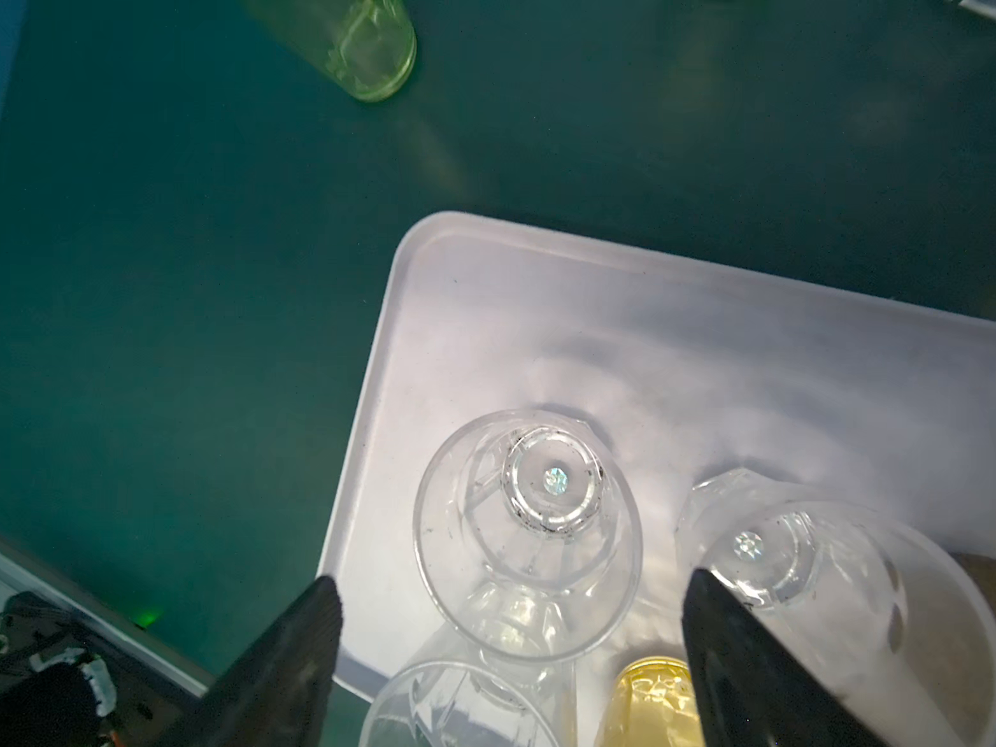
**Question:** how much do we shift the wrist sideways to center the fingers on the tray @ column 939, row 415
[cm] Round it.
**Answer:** Right: 20cm.

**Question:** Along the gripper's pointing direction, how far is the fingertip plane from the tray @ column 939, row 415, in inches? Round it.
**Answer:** ~4in.

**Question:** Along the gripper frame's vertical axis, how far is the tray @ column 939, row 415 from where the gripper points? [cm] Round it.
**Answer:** Down: 2cm.

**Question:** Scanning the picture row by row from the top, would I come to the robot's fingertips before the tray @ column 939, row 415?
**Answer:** No.

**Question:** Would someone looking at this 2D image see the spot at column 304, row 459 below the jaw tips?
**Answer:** No.

